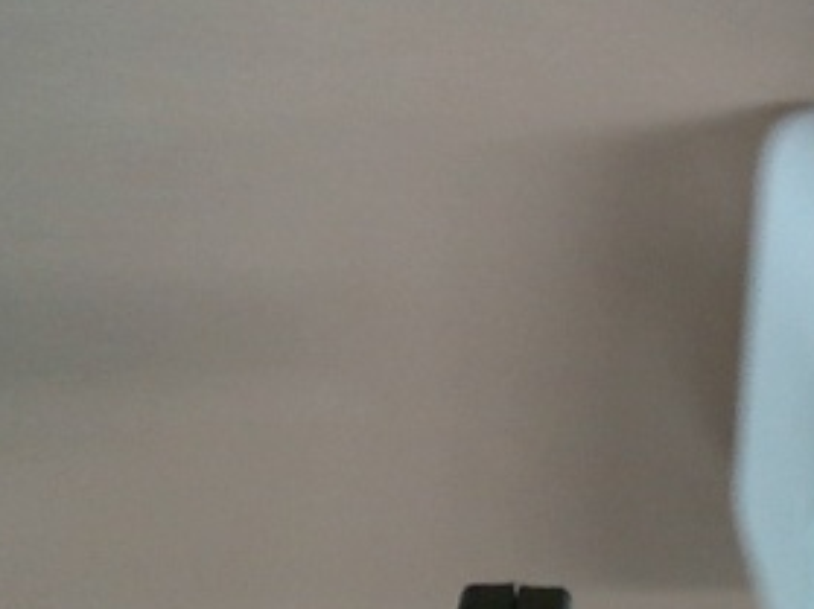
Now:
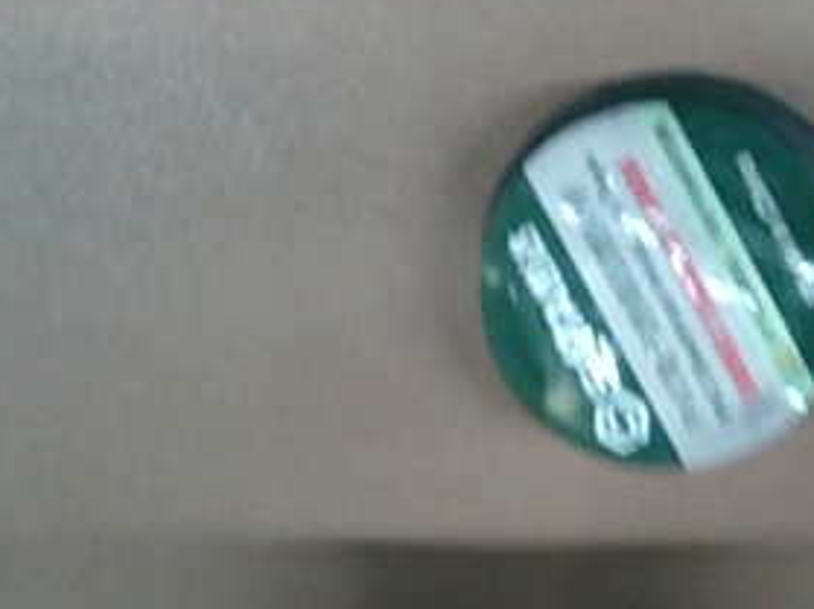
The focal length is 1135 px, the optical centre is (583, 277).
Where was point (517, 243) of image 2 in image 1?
out of view
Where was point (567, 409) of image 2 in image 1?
out of view
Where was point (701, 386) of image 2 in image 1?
out of view
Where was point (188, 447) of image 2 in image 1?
out of view
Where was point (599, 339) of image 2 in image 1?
out of view
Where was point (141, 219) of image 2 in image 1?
out of view
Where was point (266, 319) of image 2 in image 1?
out of view
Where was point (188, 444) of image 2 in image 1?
out of view
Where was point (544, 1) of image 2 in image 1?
out of view
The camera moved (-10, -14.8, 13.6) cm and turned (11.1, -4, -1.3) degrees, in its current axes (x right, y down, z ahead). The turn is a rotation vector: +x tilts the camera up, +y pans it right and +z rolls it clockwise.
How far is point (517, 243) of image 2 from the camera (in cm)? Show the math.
In image 1: out of view, so can't triangulate
Depth by eye ≈ 15.2 cm
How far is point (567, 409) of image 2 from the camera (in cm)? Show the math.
In image 1: out of view, so can't triangulate
Depth by eye ≈ 15.4 cm
